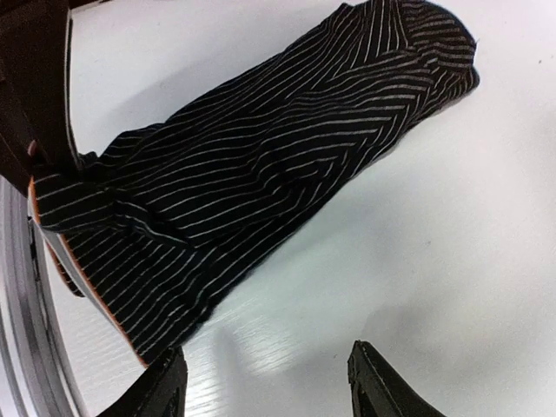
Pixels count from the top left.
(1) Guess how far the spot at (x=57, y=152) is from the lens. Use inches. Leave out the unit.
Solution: 3.0
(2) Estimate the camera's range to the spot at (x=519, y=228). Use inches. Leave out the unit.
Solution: 4.7
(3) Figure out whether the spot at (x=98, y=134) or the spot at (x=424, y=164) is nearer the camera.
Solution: spot at (x=424, y=164)
